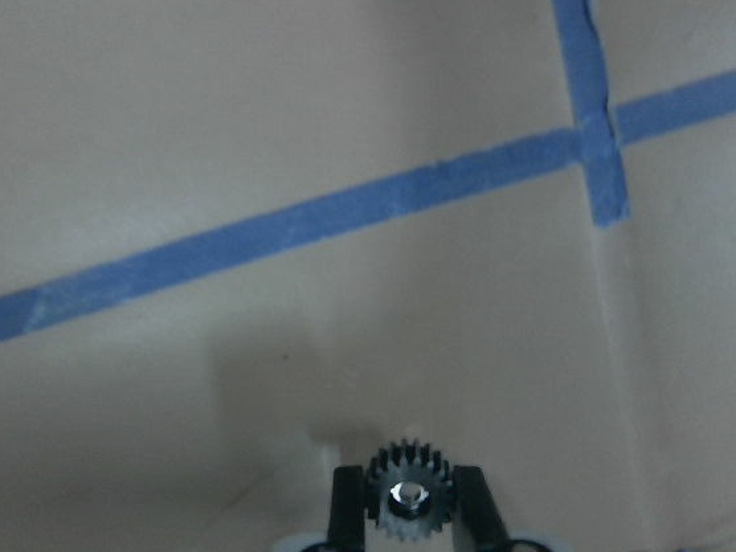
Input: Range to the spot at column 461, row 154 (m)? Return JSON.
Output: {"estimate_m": 0.148}
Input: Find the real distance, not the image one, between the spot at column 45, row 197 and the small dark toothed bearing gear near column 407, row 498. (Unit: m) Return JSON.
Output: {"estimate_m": 0.107}
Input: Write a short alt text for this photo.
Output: A gripper holds a small dark gear above a plain surface marked with crossing strips of blue tape.
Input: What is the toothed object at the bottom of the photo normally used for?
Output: It is normally used to pass turning motion from one machine part to another.
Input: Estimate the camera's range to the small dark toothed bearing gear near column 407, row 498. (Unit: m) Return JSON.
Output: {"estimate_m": 0.139}
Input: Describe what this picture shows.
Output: Seen from above, a small toothed gear sits between two dark gripper fingers, with a dull beige-grey surface and two strips of blue tape that cross near the upper right.
